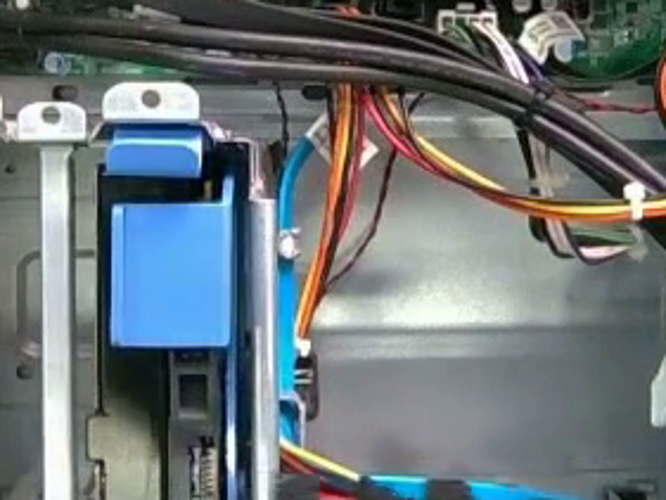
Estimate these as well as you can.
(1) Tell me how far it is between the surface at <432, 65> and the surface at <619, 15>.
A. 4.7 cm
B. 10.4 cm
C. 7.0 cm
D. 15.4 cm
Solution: B.
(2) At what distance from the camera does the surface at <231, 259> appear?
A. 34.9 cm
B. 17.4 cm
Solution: B.
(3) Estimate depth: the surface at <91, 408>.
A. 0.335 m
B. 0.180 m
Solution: B.
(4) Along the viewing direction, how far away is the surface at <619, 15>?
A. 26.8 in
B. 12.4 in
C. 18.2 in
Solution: B.
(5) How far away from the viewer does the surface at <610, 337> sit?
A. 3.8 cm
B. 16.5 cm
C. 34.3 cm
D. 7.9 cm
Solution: C.
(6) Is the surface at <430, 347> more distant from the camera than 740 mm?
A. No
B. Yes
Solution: A.
